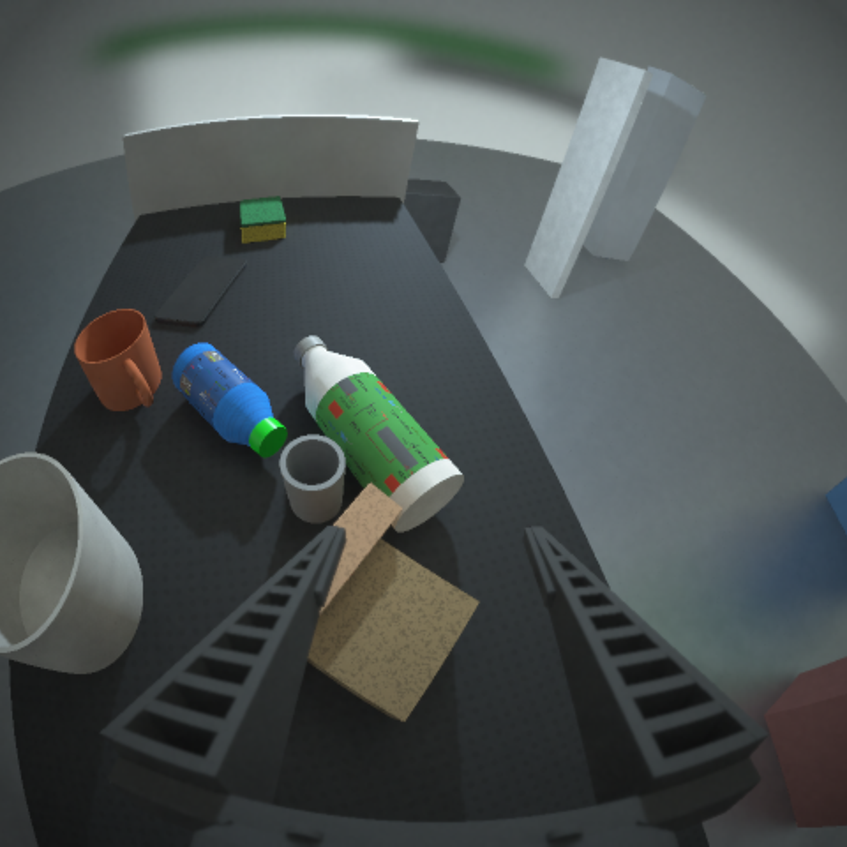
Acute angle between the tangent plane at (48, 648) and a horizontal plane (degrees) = 89
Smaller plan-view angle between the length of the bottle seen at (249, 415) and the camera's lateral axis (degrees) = 37
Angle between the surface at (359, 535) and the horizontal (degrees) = 12
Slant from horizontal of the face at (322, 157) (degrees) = 90
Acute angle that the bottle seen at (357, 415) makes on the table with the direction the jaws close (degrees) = 51
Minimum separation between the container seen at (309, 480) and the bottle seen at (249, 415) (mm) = 28
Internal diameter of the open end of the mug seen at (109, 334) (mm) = 73
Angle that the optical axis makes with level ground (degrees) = 50
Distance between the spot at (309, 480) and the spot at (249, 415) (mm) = 71
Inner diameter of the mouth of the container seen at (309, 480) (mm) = 37
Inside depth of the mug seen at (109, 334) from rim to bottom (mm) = 64
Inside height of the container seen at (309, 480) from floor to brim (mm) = 51
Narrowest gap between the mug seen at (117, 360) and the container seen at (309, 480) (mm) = 146
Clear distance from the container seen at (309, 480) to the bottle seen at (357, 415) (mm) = 7
